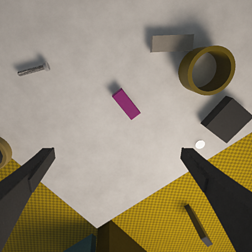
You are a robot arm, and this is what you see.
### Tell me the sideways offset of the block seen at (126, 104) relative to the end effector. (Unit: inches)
0.8 inches right, roughly.

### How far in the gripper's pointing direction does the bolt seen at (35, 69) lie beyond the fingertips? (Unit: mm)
Approximately 251 millimetres.

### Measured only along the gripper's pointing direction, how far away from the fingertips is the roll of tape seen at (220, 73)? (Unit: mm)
Still 261 millimetres.

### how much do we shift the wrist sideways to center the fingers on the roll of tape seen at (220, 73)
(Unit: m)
Close to 0.217 metres right.

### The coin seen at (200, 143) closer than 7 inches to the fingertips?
No

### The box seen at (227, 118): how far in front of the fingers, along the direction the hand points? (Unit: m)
Roughly 0.259 metres ahead of the tips.

